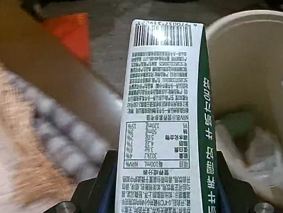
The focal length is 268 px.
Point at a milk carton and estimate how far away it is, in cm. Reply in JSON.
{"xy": [165, 159], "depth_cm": 9.4}
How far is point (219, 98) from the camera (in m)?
0.421
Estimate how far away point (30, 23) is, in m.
0.299
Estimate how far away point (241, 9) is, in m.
1.097
